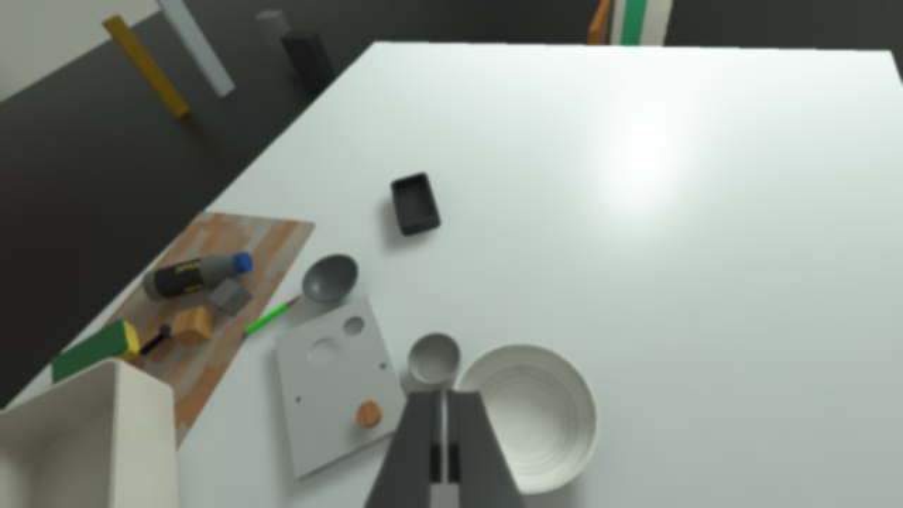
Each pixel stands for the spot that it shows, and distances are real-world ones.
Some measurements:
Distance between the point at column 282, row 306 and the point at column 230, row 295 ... 2.8 inches
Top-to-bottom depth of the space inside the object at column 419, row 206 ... 0.6 inches
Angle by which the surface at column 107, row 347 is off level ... 1 degree
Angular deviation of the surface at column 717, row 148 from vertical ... 90 degrees
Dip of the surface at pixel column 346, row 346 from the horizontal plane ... 1 degree
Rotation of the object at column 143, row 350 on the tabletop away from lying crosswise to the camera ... 52 degrees
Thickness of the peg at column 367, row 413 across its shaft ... 1.0 inches
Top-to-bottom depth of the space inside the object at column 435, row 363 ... 0.6 inches
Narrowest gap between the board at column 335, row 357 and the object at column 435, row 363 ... 0.6 inches
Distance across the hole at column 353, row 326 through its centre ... 1.1 inches
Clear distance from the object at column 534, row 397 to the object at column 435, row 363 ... 0.7 inches
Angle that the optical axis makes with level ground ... 50 degrees
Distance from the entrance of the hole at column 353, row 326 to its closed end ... 0.4 inches
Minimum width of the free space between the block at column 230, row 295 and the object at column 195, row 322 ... 0.5 inches
